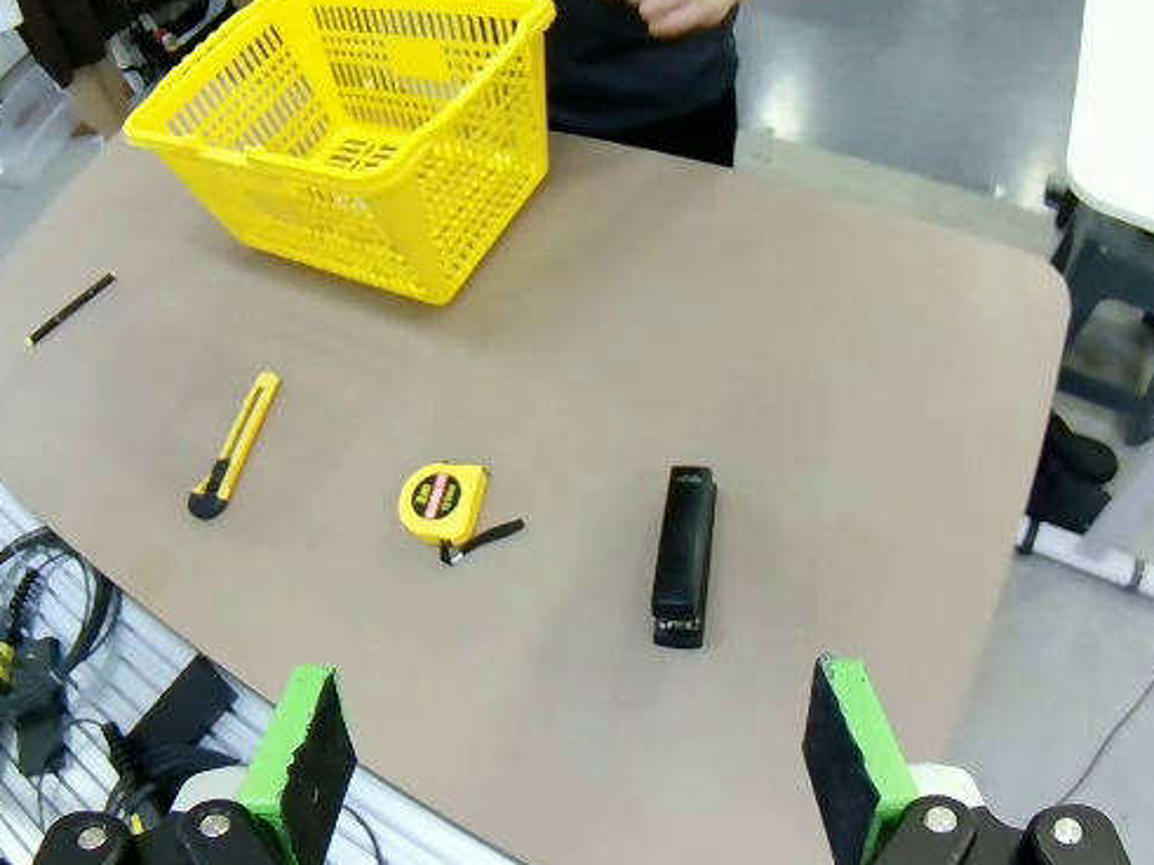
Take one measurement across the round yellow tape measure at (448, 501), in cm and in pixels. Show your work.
Actual span ≈ 7.3 cm
Opposite edges: (425, 467), (479, 547)
Span in the image = sqrt((479 - 425)^2 + (547 - 467)^2) = 97 px
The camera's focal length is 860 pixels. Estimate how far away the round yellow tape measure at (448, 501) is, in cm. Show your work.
Distance from the camera = focal length * actual span / span in the image = 860 * 7.3 / 97 = 64.7 cm
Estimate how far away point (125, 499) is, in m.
0.699
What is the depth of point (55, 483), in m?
0.728
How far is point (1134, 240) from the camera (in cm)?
123.5
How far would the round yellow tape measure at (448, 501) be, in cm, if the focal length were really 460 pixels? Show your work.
Distance from the camera = focal length * actual span / span in the image = 460 * 7.3 / 97 = 34.6 cm
